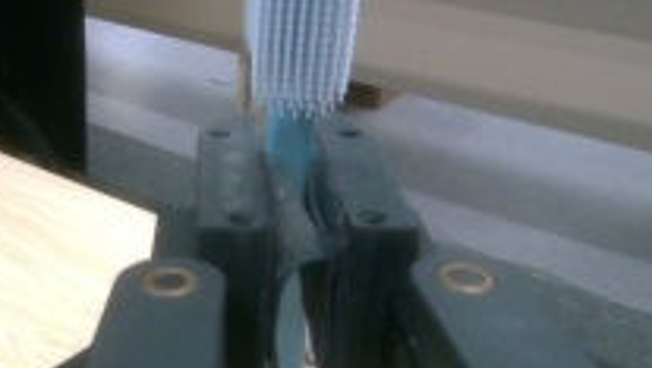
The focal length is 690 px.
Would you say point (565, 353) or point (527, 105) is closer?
point (565, 353)

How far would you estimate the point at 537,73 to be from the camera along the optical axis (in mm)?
1418

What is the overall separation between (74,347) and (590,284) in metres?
1.325

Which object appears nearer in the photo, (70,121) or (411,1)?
(70,121)

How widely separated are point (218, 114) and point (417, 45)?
2.477 feet

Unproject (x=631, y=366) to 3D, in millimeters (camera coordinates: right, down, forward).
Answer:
(533, 320, 1348)

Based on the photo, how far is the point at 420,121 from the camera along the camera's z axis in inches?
83.55

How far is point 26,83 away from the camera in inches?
51.50

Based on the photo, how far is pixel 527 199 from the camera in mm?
1797

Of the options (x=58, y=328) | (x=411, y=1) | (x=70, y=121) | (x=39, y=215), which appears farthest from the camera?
(x=411, y=1)

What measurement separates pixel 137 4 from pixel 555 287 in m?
1.192

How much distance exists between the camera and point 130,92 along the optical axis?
2110 millimetres

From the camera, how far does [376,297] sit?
80 mm

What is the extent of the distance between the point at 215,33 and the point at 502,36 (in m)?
0.673

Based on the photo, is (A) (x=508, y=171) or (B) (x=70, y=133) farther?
(A) (x=508, y=171)

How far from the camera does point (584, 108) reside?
1414 millimetres

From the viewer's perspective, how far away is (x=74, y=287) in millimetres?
459

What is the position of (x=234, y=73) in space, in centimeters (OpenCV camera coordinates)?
(-31.5, -37.7, 230.7)

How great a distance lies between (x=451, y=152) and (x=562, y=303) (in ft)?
1.980

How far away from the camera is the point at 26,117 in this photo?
1338mm

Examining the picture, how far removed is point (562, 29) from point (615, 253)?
559 mm

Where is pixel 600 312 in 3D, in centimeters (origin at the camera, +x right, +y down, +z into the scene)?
(52.6, 24.8, 146.7)

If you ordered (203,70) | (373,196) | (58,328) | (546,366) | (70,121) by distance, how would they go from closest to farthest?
(546,366) → (373,196) → (58,328) → (70,121) → (203,70)
